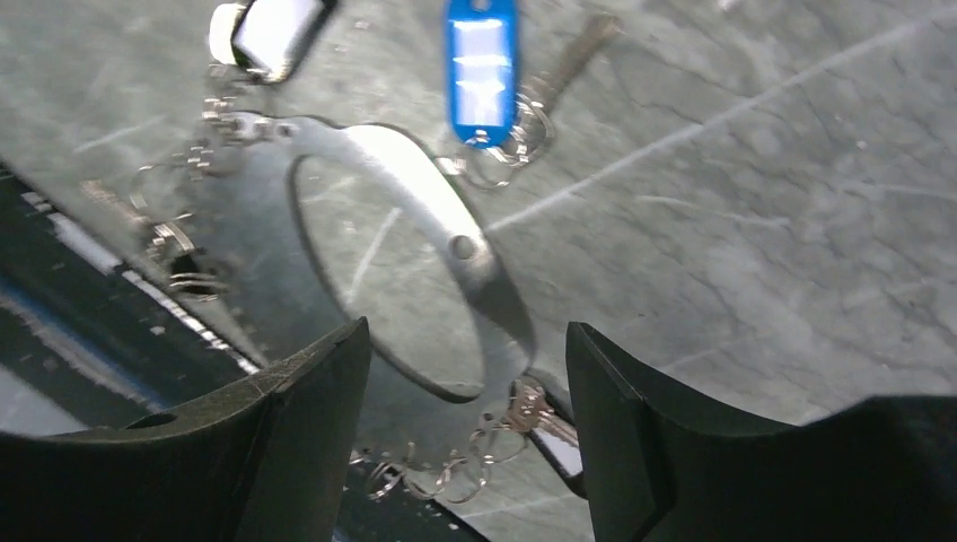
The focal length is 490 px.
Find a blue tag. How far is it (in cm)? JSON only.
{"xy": [490, 23], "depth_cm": 14.3}
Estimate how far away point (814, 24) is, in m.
0.129
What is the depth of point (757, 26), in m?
0.132
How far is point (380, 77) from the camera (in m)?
0.160
